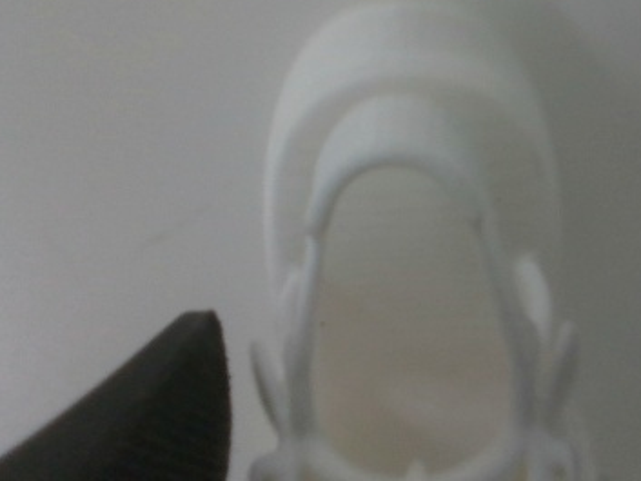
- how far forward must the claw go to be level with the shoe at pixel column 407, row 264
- 1.8 in.
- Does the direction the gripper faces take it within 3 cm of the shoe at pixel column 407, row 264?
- yep
